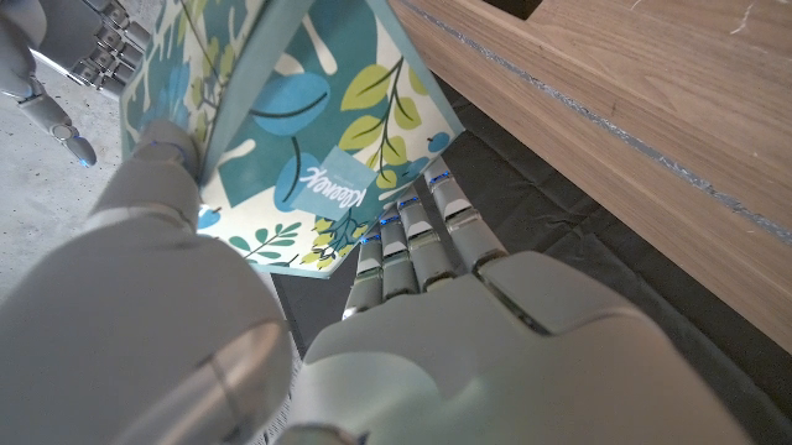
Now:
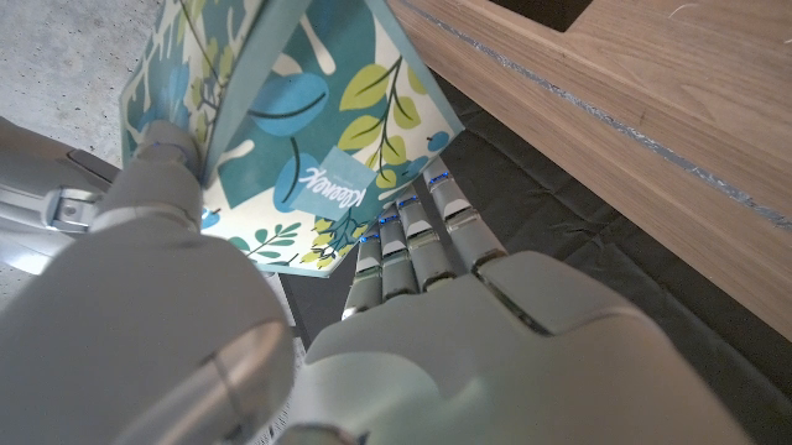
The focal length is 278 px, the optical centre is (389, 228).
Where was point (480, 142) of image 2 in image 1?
[467, 135]
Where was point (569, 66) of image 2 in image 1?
[547, 58]
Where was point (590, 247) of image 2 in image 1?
[571, 238]
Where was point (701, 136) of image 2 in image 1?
[665, 126]
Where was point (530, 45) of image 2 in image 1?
[510, 37]
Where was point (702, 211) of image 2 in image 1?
[670, 200]
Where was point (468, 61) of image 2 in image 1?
[454, 54]
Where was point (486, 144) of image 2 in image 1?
[473, 137]
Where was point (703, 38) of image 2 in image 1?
[661, 31]
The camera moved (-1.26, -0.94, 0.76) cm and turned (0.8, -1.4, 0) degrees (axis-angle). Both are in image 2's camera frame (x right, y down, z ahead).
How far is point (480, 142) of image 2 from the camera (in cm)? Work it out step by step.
In image 1: (467, 135)
Lens distortion: small
Corrected for the turn = (467, 135) rotated by (-0.8, 1.4, 0) degrees = (474, 139)
Shift in x = 474 − 480 = -6 px, too small to triangulate
Depth ≈ 69.6 cm
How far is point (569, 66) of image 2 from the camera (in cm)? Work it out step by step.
In image 1: (547, 58)
Lens distortion: small, but non-square pixels can throw off triangulation
Depth ≈ 31.2 cm
